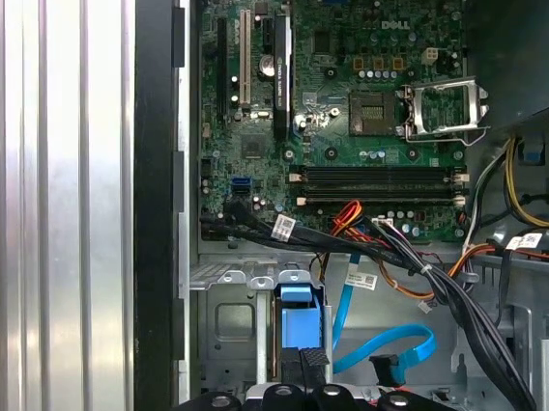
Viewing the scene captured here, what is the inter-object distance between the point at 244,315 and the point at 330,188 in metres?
0.144

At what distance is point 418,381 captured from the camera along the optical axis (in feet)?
1.180

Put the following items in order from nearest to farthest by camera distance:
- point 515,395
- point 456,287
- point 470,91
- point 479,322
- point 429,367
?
point 515,395 → point 479,322 → point 456,287 → point 470,91 → point 429,367

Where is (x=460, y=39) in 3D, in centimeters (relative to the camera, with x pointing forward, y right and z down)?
(36.3, 17.6, -15.7)

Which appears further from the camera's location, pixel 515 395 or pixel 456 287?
pixel 456 287

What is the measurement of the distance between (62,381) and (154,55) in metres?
0.327

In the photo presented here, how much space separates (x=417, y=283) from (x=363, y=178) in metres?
0.113

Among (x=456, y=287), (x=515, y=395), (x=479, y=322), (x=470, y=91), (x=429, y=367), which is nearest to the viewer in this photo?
(x=515, y=395)

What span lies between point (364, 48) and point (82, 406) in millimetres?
431

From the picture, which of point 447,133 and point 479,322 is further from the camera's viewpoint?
point 447,133

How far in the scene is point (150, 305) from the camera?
0.191m

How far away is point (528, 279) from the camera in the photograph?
10.48 inches

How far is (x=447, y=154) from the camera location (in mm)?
356

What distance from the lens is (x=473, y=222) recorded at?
0.345 metres

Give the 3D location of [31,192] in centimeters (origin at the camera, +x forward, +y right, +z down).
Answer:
(36.7, -23.4, -1.2)

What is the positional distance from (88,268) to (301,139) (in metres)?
0.237

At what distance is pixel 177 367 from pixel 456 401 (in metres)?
0.285

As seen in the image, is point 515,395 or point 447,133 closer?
point 515,395

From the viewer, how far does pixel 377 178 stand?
0.347m

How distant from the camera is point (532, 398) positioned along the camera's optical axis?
23.3cm

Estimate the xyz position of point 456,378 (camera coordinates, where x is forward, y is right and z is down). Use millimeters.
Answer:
(359, 175, 167)

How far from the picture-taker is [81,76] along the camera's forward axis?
0.375 metres

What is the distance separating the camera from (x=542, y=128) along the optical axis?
12.36 inches
